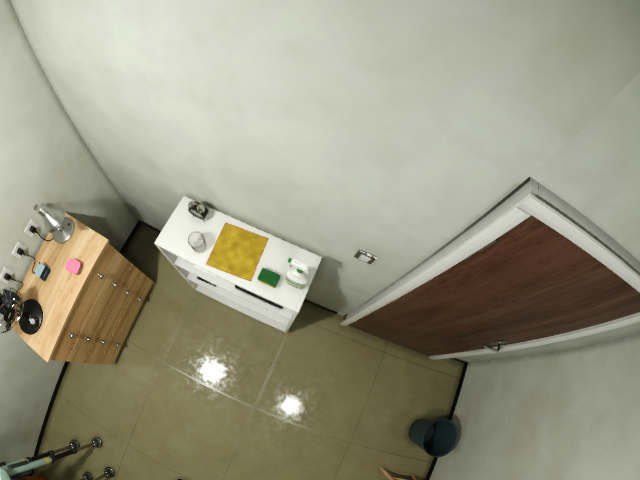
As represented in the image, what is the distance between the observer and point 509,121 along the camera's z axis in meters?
0.549

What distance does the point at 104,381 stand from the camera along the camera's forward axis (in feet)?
6.415

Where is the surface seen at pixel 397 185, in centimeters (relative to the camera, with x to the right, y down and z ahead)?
(22.6, -15.9, 88.9)

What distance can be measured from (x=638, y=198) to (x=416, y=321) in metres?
1.401

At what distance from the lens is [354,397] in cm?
226.6

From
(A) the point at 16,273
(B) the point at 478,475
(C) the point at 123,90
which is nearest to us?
(C) the point at 123,90

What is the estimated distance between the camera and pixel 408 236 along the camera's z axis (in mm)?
1103

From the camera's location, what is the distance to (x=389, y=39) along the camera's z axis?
0.511 m

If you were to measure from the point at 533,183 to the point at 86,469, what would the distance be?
336.4 cm

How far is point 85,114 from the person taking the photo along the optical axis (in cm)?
118.3

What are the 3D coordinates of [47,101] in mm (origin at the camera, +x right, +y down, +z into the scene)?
(-1384, -704, 1063)

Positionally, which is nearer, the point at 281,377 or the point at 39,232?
the point at 39,232

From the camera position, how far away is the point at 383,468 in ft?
6.646

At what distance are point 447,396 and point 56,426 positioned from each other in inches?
135.64

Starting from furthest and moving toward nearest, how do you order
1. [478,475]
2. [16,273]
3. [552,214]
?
[478,475] → [16,273] → [552,214]

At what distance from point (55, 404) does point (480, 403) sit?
11.552 ft

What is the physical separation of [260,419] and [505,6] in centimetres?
257.7

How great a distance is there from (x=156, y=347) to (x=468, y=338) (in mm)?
2249

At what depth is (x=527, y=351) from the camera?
1.687m

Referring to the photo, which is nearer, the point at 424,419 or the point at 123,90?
the point at 123,90

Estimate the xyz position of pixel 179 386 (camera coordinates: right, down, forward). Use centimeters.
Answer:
(-108.1, 112.8, 207.9)

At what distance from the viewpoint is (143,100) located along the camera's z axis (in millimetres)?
951

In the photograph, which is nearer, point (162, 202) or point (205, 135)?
point (205, 135)
